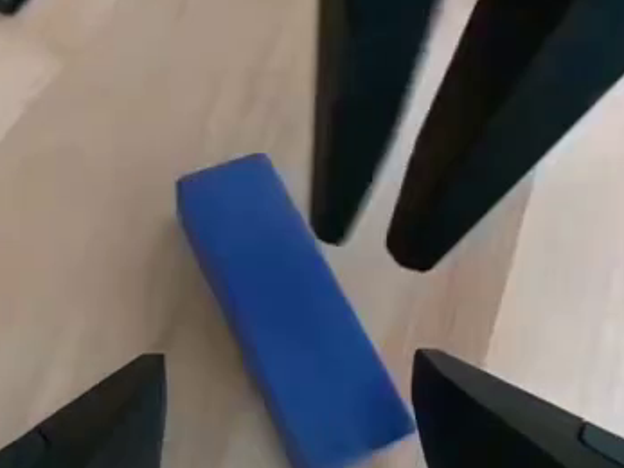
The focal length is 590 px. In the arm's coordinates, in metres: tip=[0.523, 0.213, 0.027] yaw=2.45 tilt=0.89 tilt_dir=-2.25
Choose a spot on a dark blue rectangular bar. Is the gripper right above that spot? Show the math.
Dark blue rectangular bar: pixel (313, 364)
Where the gripper would land: (287, 387)
Gap right in the picture ≈ 0.005 m
Gap up in the picture ≈ 0.004 m
Picture right, in the arm's axes = (cos(yaw), sin(yaw)) = (cos(2.45), sin(2.45)) = (-0.770, 0.638)
Picture up, in the arm's axes = (-sin(yaw), cos(yaw)) = (-0.638, -0.770)
Move = gap right × picture right + gap up × picture up = 0.005 × (-0.770, 0.638) + 0.004 × (-0.638, -0.770) = (-0.006, 0.000) m
Target = tip + move = (0.523, 0.213) + (-0.006, 0.000) = (0.517, 0.213) m
Length of the move = √((-0.006)² + 0.000²) = 0.006 m
Lined up (within 0.02 m)? 0.006 < 0.02, so yes
